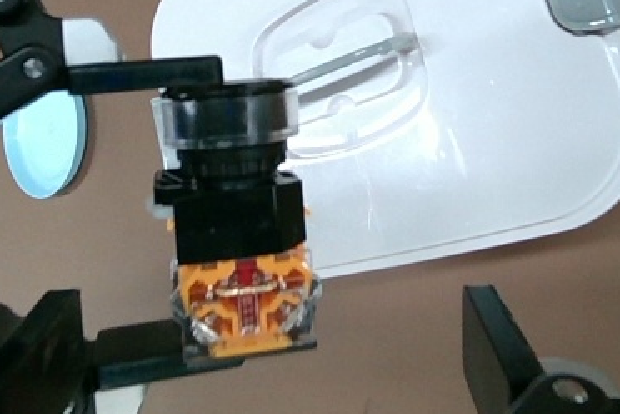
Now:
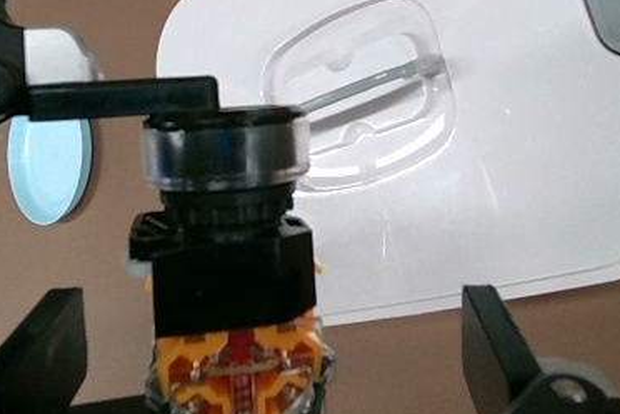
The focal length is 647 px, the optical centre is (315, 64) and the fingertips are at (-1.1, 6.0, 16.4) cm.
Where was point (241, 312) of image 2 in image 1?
[245, 244]
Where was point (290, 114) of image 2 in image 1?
[282, 85]
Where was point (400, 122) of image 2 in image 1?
[378, 95]
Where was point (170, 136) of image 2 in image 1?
[184, 105]
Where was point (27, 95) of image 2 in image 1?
[67, 74]
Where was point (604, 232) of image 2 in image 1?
[555, 189]
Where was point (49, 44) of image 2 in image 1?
[83, 31]
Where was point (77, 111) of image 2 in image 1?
[107, 86]
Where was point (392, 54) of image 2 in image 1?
[370, 32]
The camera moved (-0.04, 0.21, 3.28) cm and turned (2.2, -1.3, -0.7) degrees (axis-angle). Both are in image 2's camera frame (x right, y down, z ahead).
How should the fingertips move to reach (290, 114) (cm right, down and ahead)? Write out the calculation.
Same point in image 1: (282, 85)
Lens distortion: small
Without the rotation = (282, 85) rotated by (-2.2, 1.3, 0.7) degrees = (296, 110)
Disparity in x = 296 - 290 = 6 px, too small to triangulate
Depth by eye: about 15.3 cm
Right of the camera = (x - centre x) * depth / focal length = (290 - 315) * 15.3 / 647 = -0.6 cm
Down from the camera = (y - centre y) * depth / focal length = (114 - 64) * 15.3 / 647 = 1.2 cm
From the fingertips = (right, down, depth) - fingertips = (-0.6, 1.2, 15.3) - (-1.1, 6.0, 16.4) = (0.5, -4.8, -1.1) cm
Would closing now pinch that exact spot? no
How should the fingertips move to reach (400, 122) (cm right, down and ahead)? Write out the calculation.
Same point in image 1: (378, 95)
Lens distortion: small
Without the rotation = (378, 95) rotated by (-2.2, 1.3, 0.7) degrees = (393, 121)
Disparity in x = 393 - 400 = -7 px, too small to triangulate
Depth by eye: about 34.1 cm
Right of the camera = (x - centre x) * depth / focal length = (400 - 315) * 34.1 / 647 = 4.5 cm
Down from the camera = (y - centre y) * depth / focal length = (122 - 64) * 34.1 / 647 = 3.1 cm
From the fingertips = (right, down, depth) - fingertips = (4.5, 3.1, 34.1) - (-1.1, 6.0, 16.4) = (5.6, -2.9, 17.7) cm
Would closing now pinch that exact spot? no
